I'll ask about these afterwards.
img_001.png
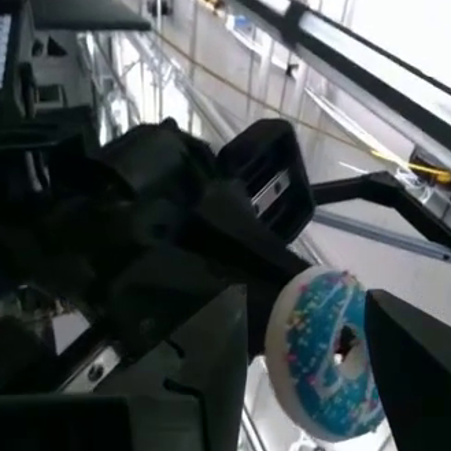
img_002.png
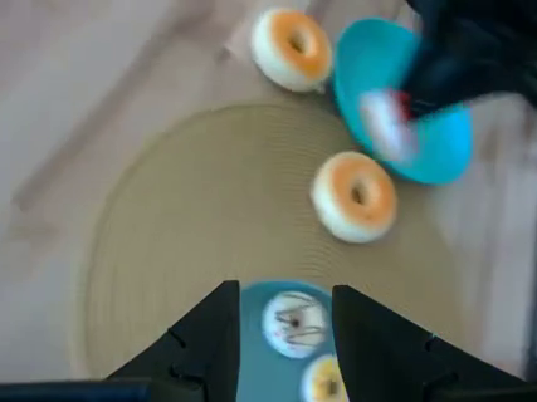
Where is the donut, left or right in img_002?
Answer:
right
